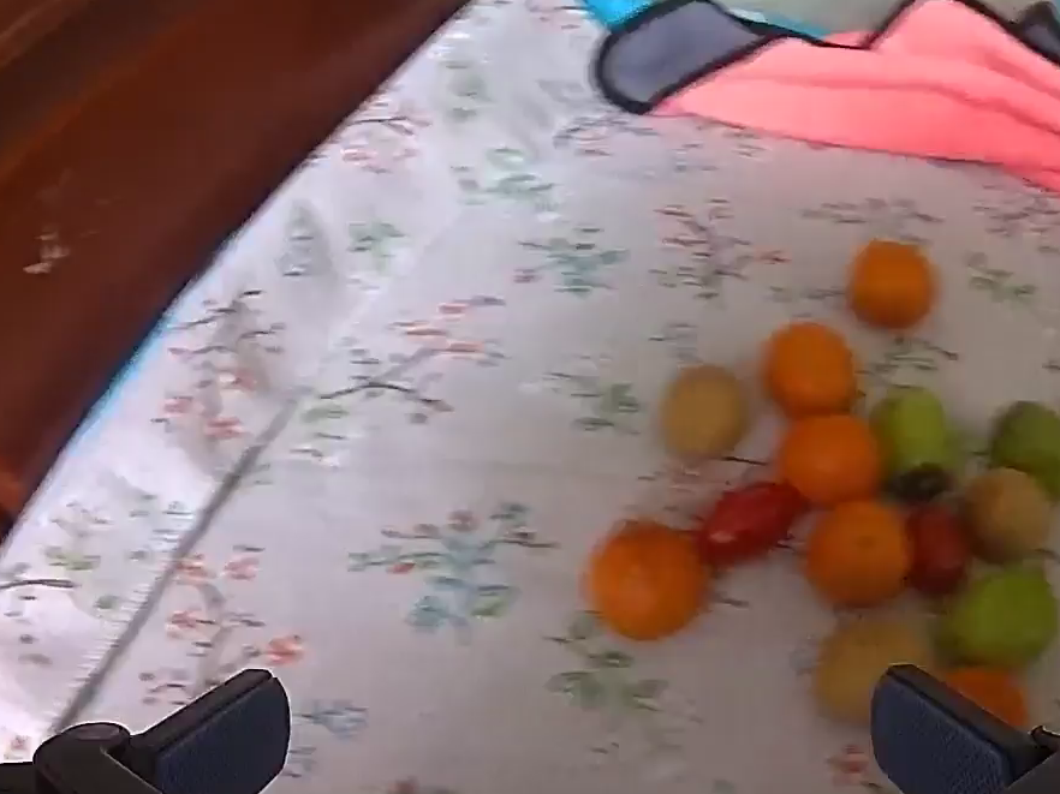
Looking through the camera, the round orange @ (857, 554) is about 0.239 m away.
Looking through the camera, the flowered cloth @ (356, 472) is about 0.311 m away.
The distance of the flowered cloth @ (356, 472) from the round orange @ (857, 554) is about 0.173 m.
